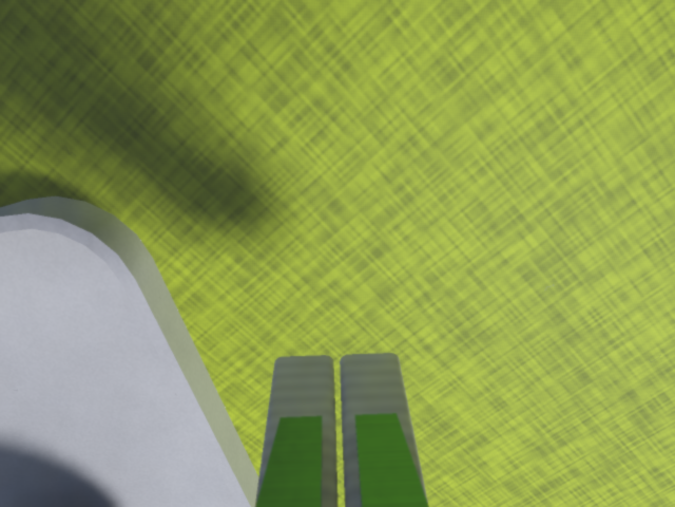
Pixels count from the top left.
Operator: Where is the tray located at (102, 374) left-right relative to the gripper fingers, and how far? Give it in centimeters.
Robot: left: 6.2 cm
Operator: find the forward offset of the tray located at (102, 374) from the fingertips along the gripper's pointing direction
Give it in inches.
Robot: 1.5 in
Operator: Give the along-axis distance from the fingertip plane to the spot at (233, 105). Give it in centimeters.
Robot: 4.3 cm
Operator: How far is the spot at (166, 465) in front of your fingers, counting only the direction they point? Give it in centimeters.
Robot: 3.8 cm
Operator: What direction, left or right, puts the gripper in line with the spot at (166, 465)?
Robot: left
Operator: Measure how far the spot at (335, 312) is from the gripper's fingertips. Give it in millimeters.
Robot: 42 mm
